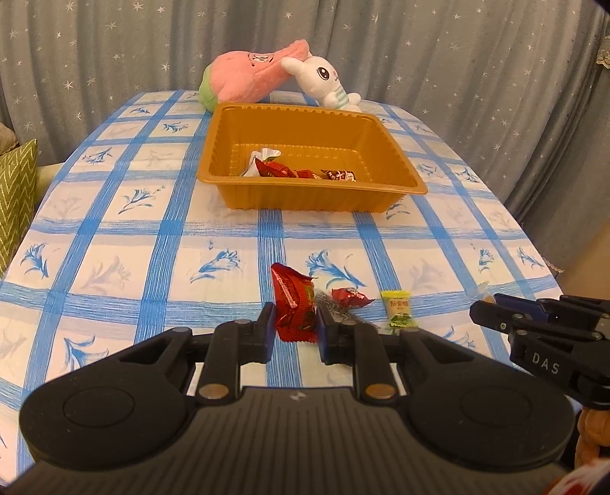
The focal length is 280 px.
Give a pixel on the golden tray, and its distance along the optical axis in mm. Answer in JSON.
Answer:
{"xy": [317, 198], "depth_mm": 330}

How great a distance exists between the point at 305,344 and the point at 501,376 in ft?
0.627

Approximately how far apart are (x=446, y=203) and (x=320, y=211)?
0.738 ft

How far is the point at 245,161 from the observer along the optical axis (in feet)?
1.345

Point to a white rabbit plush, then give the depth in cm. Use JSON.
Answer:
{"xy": [324, 80], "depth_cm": 48.3}

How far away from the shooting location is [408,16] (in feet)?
1.959

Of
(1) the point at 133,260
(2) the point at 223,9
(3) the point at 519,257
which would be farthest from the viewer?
(2) the point at 223,9

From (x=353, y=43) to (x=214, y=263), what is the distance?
71.2 centimetres

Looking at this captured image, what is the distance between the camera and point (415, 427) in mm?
46

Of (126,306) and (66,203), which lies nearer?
(126,306)

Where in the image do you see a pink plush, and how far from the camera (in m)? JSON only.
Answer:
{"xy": [248, 74], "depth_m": 0.473}

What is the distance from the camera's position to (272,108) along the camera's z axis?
0.413m

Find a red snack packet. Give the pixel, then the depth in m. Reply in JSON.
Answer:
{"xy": [292, 303], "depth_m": 0.147}

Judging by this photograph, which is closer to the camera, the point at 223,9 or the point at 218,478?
the point at 218,478

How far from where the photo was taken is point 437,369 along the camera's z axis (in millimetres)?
65

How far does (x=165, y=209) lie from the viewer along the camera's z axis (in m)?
0.322

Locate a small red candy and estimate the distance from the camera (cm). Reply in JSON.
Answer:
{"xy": [351, 297], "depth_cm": 24.7}

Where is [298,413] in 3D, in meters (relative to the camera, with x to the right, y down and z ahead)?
(0.000, 0.037, 0.053)

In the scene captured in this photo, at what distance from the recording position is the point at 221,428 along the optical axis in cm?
4.7

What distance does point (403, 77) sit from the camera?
29.41 inches

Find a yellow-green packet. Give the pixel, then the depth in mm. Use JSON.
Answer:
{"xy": [398, 308], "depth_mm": 256}

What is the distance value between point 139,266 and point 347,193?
244mm

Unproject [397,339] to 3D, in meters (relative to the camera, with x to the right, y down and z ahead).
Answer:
(0.036, 0.035, 0.094)
